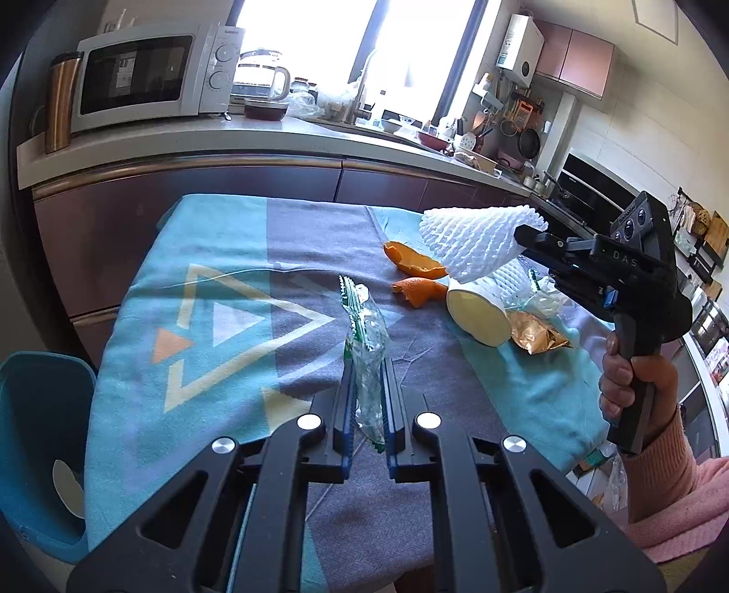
So how far away from us is the tablecloth at pixel (x=227, y=292) in this picture? (Unit: millimetres)
=> about 219 mm
Can you see a paper cup? Reply YES or NO.
=> YES
